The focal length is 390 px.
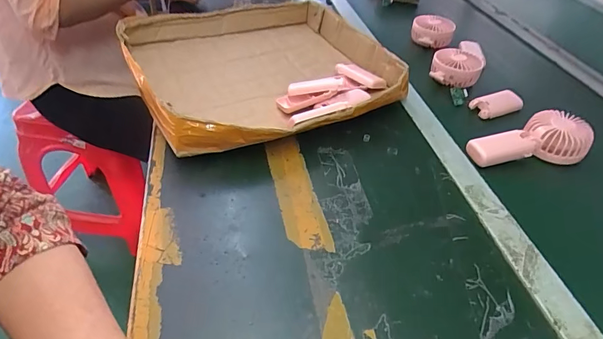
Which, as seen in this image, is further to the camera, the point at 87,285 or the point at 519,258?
the point at 519,258

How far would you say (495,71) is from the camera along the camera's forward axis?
3.015ft

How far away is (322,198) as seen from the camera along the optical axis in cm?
48.9

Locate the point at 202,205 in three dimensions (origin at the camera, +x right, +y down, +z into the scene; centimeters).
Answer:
(-12.0, 4.3, 46.6)

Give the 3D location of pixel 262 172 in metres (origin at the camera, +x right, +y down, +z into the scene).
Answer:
(-0.052, 0.003, 0.518)

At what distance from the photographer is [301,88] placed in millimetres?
631

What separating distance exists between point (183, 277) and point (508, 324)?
0.326 metres

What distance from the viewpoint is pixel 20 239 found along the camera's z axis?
0.285m

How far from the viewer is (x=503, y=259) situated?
436 millimetres

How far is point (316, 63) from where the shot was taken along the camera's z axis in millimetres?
763

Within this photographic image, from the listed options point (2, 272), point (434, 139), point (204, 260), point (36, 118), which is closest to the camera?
point (2, 272)

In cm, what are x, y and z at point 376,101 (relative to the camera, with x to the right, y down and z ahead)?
(11.3, -10.3, 58.5)

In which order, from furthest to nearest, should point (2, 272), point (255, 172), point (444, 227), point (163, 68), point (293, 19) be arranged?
point (293, 19), point (163, 68), point (255, 172), point (444, 227), point (2, 272)

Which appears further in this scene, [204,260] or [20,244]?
[204,260]

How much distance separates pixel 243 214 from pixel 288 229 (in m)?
0.058

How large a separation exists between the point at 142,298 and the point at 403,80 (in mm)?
488

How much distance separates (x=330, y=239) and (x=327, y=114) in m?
0.187

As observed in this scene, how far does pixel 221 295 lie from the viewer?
38.1 cm

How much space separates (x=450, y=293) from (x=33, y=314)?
36.4 cm

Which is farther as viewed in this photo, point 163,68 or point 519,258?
point 163,68

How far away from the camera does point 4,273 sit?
27.5 cm

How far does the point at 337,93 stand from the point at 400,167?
168 mm

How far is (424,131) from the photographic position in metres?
0.606
